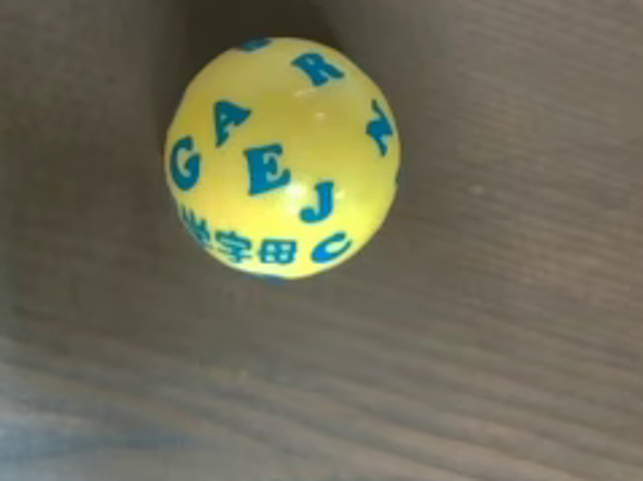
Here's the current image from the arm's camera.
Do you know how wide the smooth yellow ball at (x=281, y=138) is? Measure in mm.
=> Around 60mm
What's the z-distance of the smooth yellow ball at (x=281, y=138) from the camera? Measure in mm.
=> Around 216mm
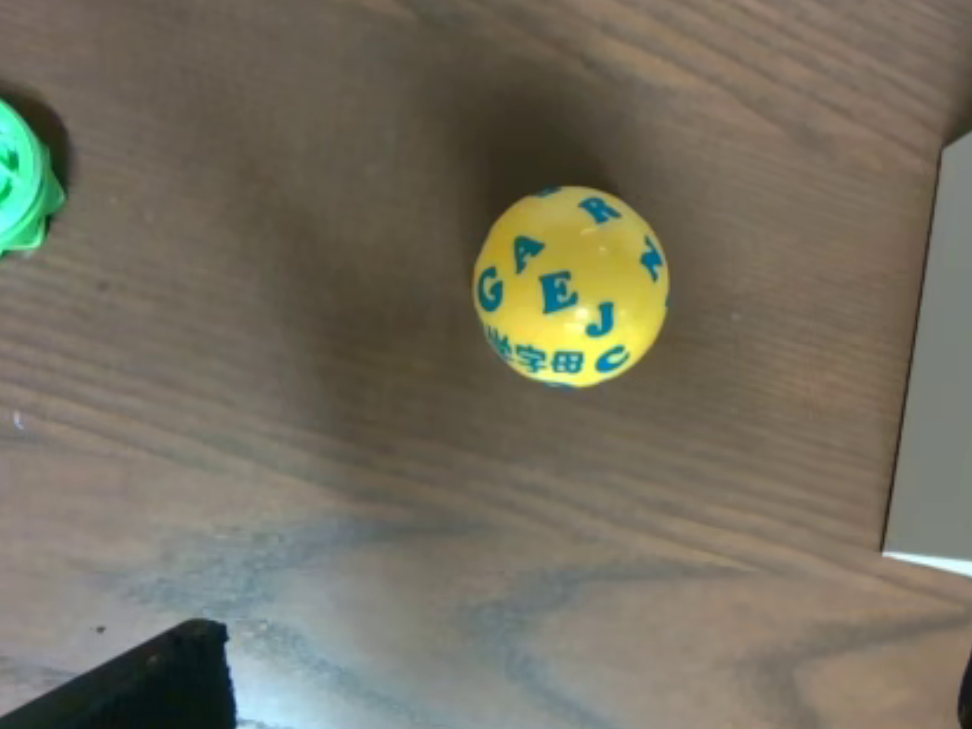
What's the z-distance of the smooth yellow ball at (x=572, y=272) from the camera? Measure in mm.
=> Around 229mm
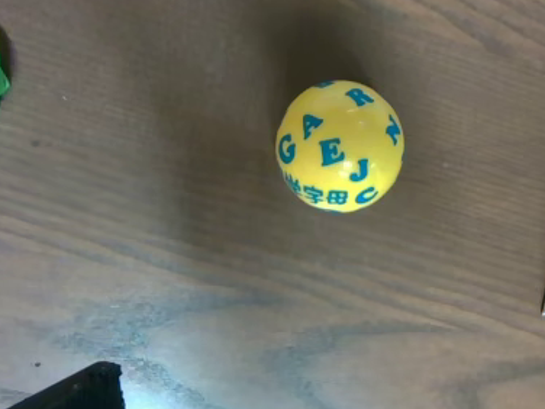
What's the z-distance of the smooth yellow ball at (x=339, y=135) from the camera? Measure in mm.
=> Around 213mm
